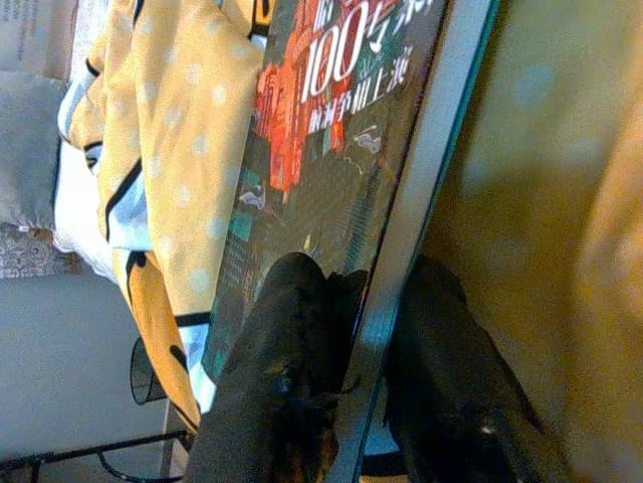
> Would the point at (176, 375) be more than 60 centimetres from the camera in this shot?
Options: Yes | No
No
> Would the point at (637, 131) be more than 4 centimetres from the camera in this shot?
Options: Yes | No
Yes
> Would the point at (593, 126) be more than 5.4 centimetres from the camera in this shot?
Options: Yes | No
Yes
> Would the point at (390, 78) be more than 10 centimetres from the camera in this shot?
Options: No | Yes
No
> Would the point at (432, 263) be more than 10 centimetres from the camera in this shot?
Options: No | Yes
No
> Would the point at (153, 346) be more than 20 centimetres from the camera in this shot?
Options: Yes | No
Yes
